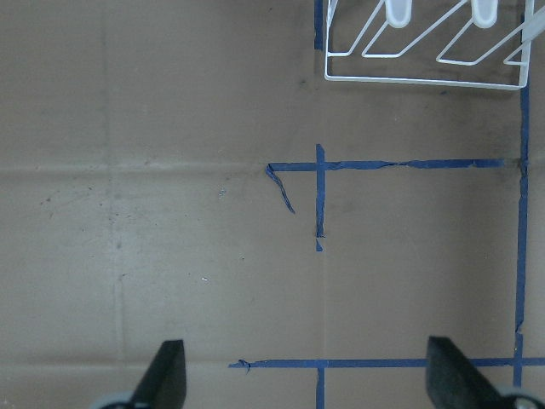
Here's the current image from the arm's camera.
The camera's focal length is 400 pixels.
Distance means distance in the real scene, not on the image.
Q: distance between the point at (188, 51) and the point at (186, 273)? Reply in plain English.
roughly 0.264 m

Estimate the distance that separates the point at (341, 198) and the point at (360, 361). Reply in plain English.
About 0.201 m, straight-line.

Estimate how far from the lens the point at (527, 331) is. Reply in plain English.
Somewhere near 0.475 m.

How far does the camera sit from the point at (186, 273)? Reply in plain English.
Looks like 0.480 m.

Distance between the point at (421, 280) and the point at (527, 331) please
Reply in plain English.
Just about 0.144 m.

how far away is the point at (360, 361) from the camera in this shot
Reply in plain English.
It's 0.482 m away.

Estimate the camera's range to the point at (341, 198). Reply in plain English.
The depth is 0.470 m.

